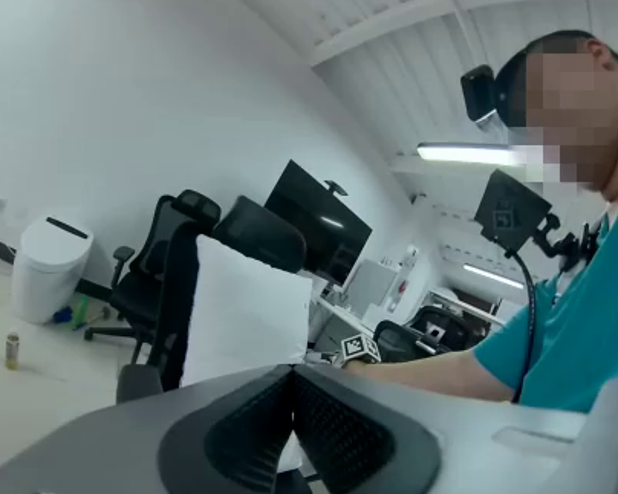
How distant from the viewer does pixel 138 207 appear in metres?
1.41

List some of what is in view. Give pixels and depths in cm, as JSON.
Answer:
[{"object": "strip light", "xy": [461, 153], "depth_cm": 168.9}]

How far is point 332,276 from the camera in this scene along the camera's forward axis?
2.25 metres

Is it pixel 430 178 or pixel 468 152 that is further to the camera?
pixel 430 178

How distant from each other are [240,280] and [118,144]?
60.28 inches

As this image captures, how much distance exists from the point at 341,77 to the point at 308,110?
1.813ft

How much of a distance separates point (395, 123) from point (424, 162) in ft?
2.00

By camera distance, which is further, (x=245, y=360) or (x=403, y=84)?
(x=403, y=84)

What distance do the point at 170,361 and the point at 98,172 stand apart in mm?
1485

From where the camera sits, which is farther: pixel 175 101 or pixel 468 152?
pixel 468 152

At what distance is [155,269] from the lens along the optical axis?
1.31 m

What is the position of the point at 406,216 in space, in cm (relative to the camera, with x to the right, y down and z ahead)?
(150.9, -48.2, 345.9)

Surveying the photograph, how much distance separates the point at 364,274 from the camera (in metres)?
2.90

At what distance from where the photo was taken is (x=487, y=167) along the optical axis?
1997 millimetres

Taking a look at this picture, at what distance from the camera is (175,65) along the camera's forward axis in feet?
4.20

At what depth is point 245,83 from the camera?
162.6cm

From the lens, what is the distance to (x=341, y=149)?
2.39m

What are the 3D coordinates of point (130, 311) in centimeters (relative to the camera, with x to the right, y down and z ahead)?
(-90.2, 32.1, 96.3)
